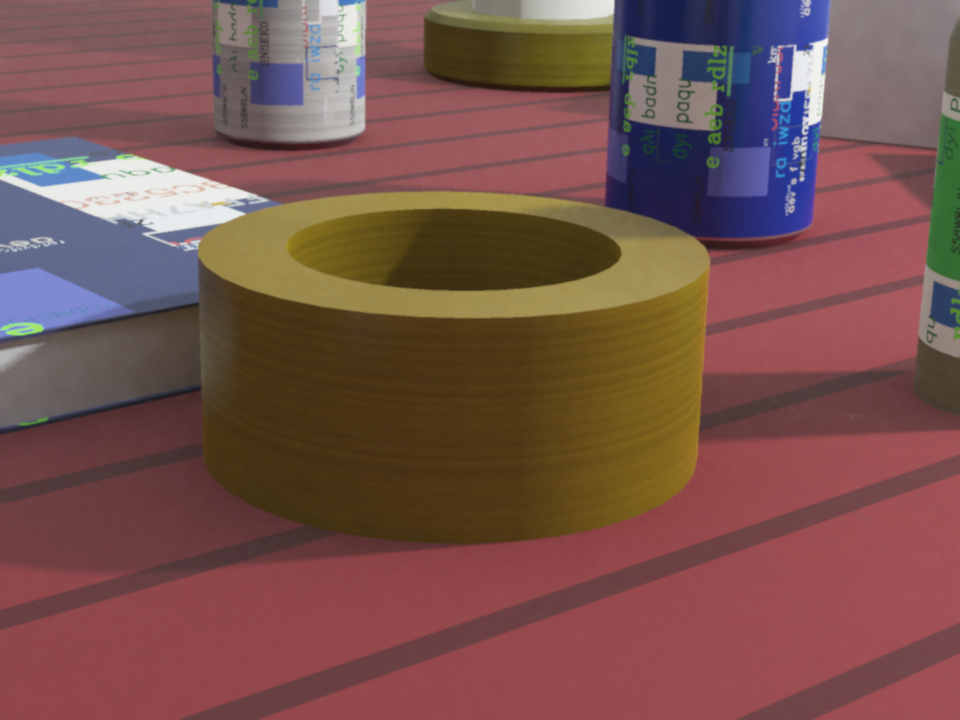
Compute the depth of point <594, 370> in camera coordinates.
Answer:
35.4 cm.
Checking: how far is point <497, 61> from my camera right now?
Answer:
90.6 cm.
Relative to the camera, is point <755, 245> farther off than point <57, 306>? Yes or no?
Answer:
Yes.
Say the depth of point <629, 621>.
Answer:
32.5 cm.
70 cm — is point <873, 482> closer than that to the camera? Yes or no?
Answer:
Yes.
